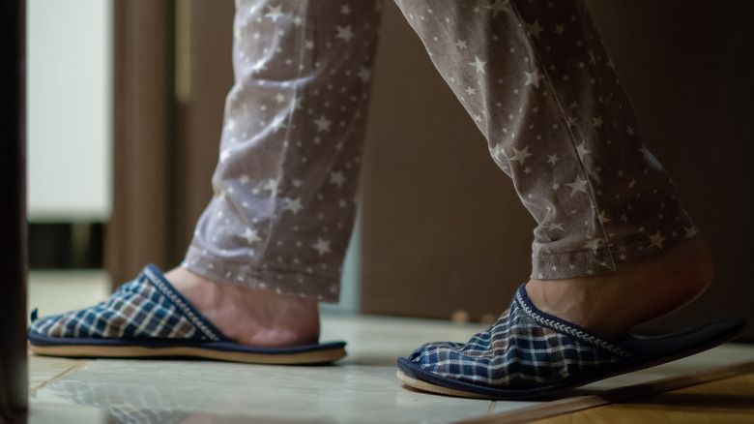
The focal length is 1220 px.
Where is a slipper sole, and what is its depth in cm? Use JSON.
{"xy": [571, 383], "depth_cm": 93.0}
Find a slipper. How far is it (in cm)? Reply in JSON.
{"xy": [545, 355], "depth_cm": 92.8}
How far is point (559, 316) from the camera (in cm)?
94.2
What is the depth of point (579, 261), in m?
0.926
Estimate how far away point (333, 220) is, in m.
1.139
